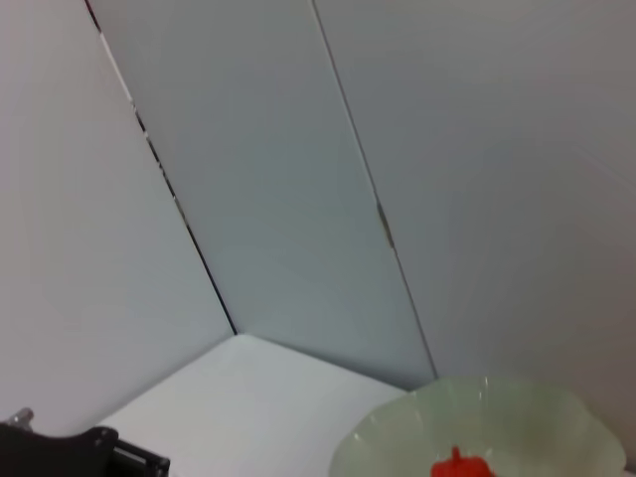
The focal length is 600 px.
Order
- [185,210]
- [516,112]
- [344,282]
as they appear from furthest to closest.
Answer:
1. [185,210]
2. [344,282]
3. [516,112]

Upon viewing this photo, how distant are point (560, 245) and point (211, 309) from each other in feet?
1.93

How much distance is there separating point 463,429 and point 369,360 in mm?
187

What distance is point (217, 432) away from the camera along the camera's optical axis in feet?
2.25

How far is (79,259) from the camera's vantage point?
0.78 m

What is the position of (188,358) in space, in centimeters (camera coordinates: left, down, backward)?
(20.0, 17.3, -88.5)

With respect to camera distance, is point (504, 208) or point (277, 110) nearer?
point (504, 208)

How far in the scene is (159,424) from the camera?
744mm

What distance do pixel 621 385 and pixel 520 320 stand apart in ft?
0.28

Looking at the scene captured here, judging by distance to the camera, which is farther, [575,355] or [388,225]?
[388,225]

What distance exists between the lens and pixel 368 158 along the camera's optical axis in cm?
52.8

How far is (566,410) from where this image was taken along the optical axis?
0.46 metres

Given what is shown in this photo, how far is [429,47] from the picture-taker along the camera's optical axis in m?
0.42

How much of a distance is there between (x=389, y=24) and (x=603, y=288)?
240 mm

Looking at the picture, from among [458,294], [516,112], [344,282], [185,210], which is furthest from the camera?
[185,210]

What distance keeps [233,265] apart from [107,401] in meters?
0.25

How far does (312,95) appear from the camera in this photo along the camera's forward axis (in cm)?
54.1

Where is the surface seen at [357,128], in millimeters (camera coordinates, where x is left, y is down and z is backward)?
(-28, -96, -520)

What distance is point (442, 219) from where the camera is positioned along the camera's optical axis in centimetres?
49.8

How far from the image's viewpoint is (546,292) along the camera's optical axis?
0.46 metres

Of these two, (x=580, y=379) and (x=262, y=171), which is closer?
(x=580, y=379)

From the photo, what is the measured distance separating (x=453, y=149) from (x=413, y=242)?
0.11 meters

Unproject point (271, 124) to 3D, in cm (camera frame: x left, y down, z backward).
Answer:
(5.3, -11.6, -60.7)
